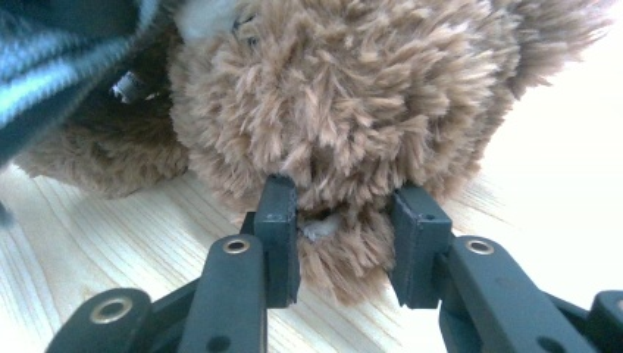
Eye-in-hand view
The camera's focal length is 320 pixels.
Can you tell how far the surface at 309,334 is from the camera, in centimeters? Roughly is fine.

About 12 centimeters

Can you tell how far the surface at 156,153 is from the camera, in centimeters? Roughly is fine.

About 17 centimeters

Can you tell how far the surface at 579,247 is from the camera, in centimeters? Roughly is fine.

About 12 centimeters

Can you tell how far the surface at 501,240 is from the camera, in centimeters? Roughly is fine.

About 13 centimeters

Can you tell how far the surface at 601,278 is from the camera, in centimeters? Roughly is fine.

About 11 centimeters

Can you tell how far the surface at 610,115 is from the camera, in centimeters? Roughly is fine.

About 15 centimeters

